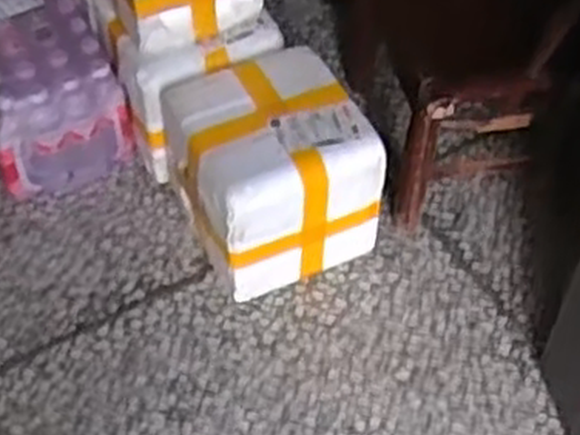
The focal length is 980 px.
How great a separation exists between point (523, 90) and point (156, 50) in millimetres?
572

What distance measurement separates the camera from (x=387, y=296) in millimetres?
1574

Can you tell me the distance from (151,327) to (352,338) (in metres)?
0.312

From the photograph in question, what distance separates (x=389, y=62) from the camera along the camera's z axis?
1.725 metres

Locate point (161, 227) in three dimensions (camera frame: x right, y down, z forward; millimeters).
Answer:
(-217, 17, 1652)

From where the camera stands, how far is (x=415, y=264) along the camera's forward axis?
1605 mm

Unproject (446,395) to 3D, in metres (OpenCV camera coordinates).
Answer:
(0.233, 0.265, 1.481)

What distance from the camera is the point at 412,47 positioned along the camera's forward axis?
1.683m

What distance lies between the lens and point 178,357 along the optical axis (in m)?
1.508

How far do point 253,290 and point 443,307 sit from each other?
30.1cm

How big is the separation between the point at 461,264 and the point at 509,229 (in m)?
0.125

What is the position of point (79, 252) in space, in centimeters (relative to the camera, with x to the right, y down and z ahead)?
(-34.5, 5.7, 160.7)

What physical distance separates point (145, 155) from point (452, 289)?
0.566 meters

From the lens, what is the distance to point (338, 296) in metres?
1.567

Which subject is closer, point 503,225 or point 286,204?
point 286,204

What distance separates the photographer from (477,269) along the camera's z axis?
159.9 cm

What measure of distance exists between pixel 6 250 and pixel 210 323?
357 mm

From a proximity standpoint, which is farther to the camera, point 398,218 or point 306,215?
point 398,218

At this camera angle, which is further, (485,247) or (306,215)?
(485,247)

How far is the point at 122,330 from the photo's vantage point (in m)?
1.532

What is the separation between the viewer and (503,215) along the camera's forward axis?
66.24 inches
